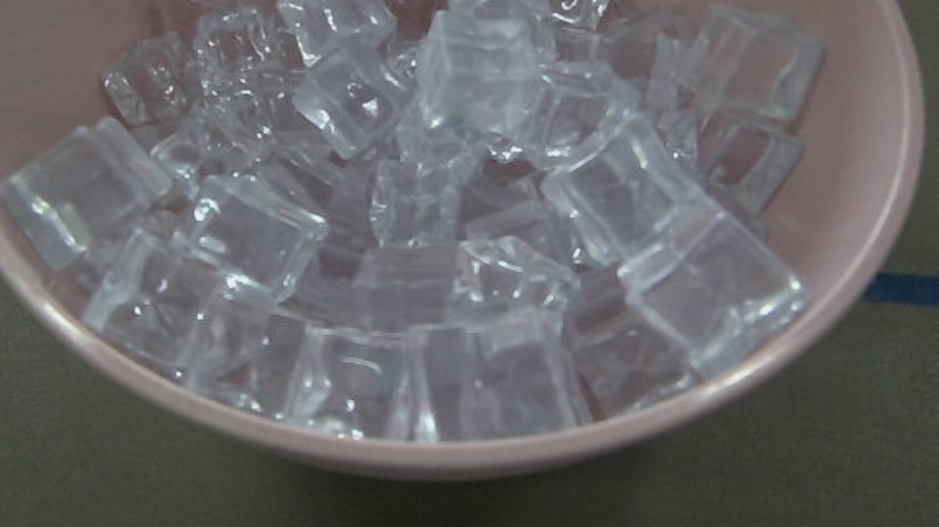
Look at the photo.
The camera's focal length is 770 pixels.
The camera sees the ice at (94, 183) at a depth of 15.0 cm.
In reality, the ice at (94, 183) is 2.0 cm wide.
